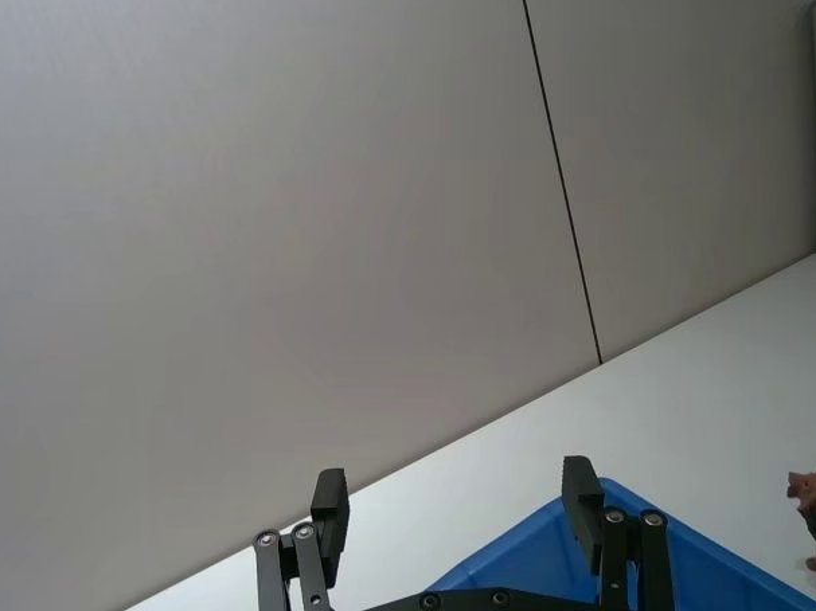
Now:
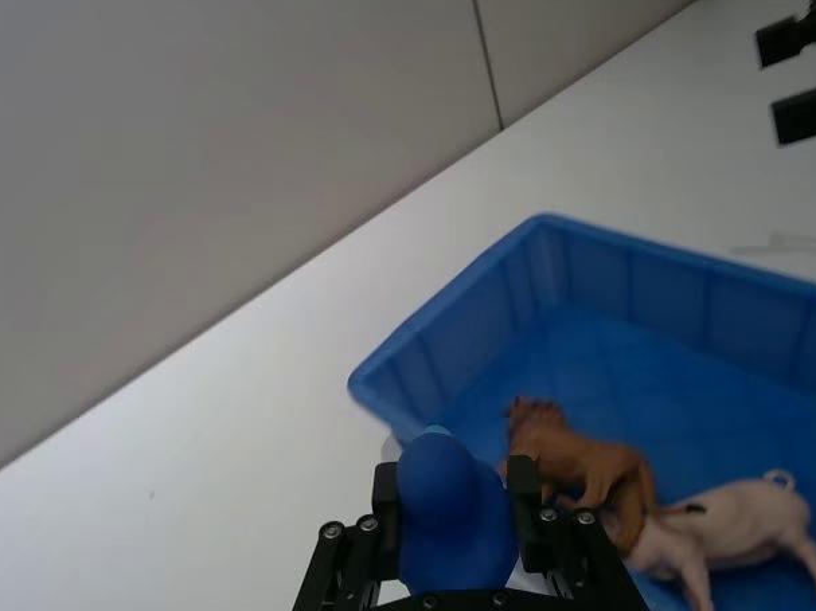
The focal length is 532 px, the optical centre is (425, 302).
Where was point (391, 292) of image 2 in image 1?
[469, 514]
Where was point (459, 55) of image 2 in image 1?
[562, 301]
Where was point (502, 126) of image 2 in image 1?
[600, 361]
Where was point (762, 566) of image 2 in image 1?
out of view
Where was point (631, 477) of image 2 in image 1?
out of view
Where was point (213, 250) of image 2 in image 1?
[328, 446]
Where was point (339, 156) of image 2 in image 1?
[446, 378]
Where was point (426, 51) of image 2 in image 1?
[533, 298]
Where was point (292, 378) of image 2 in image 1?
[366, 582]
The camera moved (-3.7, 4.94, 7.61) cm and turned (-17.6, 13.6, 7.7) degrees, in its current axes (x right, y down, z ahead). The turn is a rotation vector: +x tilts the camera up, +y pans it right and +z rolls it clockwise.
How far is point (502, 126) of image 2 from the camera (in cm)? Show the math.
Same point in image 1: (600, 361)
Lens distortion: small
Without the rotation = (600, 361) rotated by (17.6, -13.6, -7.7) degrees = (464, 182)
Disparity in y = 182 - 126 = 56 px
Pixels from centre = 182 - 302 = -120 px
Depth = (focal length · move down - pixels from centre · move ahead) / disparity = (532 · 4.94 - (-120) · 7.61) / 56 = (2628.08 - (-913.2)) / 56 = 3541.28 / 56 = 63.2 cm
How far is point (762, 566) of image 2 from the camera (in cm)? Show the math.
Same point in image 1: out of view, so can't triangulate
Depth by eye ≈ 22.6 cm
